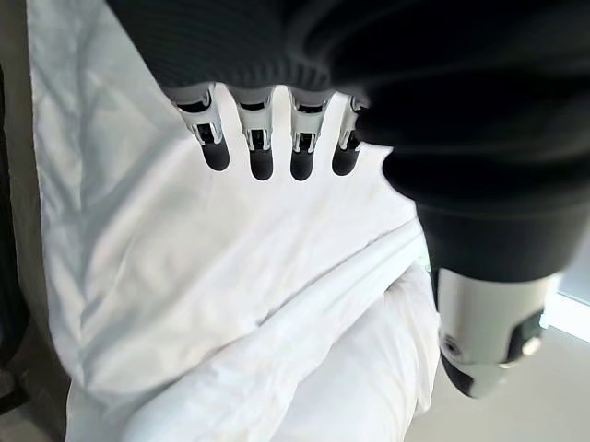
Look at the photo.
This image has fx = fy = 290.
The distance from the camera to pixel (338, 393) is 0.55m.
The vector from pixel (378, 418) to pixel (116, 25) has a length of 0.69m.
Along the optical axis, pixel (378, 418) is offset behind pixel (117, 276) by 0.31m.
The depth at pixel (357, 417) is 0.55m.
The distance from pixel (338, 393) to pixel (117, 276) is 0.46m.
